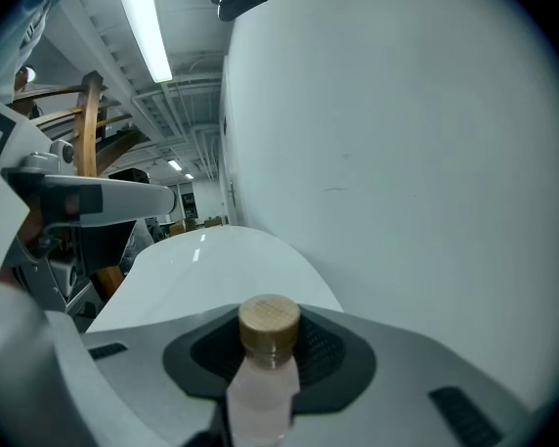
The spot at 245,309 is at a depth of 8 cm.
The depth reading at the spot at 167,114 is 85 cm.
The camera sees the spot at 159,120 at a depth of 96 cm.
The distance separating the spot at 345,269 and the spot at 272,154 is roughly 27 cm.
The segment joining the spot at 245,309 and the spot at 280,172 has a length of 27 cm.
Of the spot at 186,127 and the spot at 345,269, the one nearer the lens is the spot at 345,269.
